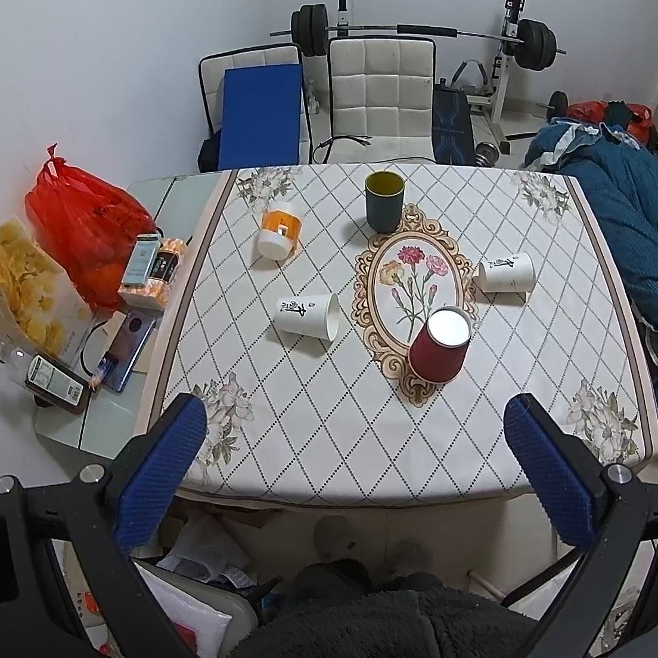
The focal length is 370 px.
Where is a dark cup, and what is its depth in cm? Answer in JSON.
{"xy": [385, 186], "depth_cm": 66.4}
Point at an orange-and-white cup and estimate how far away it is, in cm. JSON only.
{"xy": [279, 232], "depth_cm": 64.1}
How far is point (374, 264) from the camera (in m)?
0.671
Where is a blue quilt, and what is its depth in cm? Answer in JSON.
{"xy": [649, 251], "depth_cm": 108.9}
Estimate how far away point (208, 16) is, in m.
1.109
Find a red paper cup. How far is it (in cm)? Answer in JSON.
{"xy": [438, 350], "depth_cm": 47.4}
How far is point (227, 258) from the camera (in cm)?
69.5
